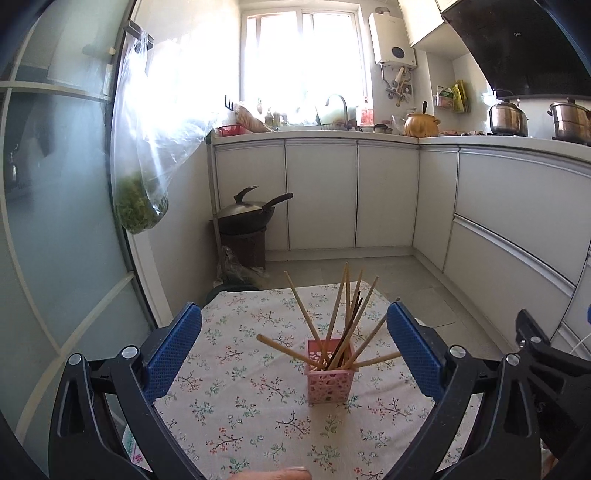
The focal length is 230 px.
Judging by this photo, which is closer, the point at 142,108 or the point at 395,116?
the point at 142,108

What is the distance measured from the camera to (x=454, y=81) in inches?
43.63

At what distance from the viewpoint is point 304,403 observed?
31.7 centimetres

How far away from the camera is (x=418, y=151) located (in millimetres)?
1144

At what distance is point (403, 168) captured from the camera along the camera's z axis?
118.8 cm

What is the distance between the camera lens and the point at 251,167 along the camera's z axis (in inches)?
47.13

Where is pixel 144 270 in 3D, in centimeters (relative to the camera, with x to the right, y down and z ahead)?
(-33.3, 6.3, 41.8)

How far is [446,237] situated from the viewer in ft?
3.21

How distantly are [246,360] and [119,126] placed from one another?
496 mm

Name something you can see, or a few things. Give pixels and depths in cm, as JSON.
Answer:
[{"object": "floral counter", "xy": [236, 399], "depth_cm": 31.9}]

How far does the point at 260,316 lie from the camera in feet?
1.76

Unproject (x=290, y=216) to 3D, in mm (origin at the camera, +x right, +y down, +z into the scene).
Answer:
(-27, -141, 1301)

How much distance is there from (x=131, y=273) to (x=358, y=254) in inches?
49.41

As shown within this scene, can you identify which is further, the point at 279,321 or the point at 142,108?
the point at 279,321

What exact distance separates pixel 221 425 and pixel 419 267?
1.33 metres

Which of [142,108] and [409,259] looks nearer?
[142,108]

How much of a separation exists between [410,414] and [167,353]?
0.39 m

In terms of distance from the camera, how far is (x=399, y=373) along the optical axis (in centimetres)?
34.9
